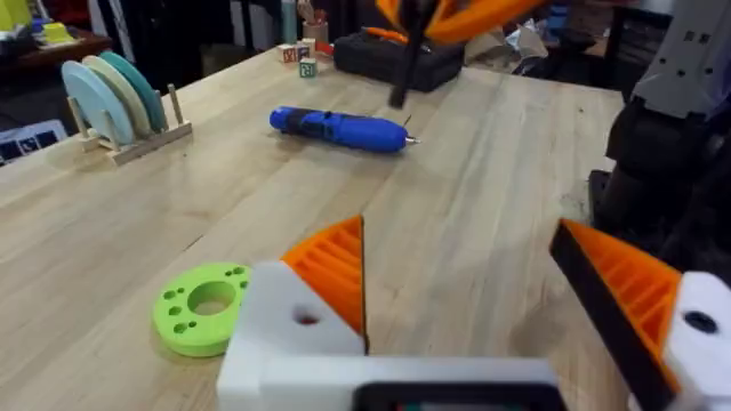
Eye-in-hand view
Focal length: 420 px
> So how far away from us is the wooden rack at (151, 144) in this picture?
Around 57.4 centimeters.
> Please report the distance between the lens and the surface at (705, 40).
Around 33.0 centimeters.
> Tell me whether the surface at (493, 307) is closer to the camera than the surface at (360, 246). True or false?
False.
